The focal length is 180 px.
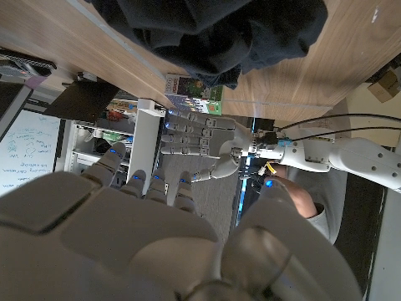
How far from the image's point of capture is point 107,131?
195.7cm

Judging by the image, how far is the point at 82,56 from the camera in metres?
0.484

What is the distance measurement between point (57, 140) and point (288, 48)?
2.271m

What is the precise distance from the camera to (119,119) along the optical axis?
2068mm

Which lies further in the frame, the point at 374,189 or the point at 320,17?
the point at 374,189

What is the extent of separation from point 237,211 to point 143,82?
1.737 metres

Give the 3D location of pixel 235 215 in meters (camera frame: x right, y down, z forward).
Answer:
(0.372, 0.652, 2.017)

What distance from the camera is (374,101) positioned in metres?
1.543

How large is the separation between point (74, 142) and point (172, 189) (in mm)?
1203

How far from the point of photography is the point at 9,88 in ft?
1.652

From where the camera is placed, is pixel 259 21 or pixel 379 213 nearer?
pixel 259 21

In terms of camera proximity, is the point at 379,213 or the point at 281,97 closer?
the point at 281,97

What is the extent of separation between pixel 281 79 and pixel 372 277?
80.79 inches

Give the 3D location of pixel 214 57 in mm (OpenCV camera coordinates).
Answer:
(11, -73, 160)

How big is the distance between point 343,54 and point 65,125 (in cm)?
228.6

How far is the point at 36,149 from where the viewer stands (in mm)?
1675

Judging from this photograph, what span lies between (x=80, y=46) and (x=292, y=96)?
21.23 inches

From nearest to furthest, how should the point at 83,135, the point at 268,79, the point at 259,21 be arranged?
1. the point at 259,21
2. the point at 268,79
3. the point at 83,135

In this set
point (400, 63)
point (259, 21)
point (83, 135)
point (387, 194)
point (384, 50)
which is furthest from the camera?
point (83, 135)

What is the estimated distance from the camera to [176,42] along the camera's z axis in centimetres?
14.5

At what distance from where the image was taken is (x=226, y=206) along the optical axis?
204.1cm

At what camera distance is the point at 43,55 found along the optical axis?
552 mm

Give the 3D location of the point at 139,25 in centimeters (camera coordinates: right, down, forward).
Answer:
(-3.6, -6.7, 10.8)
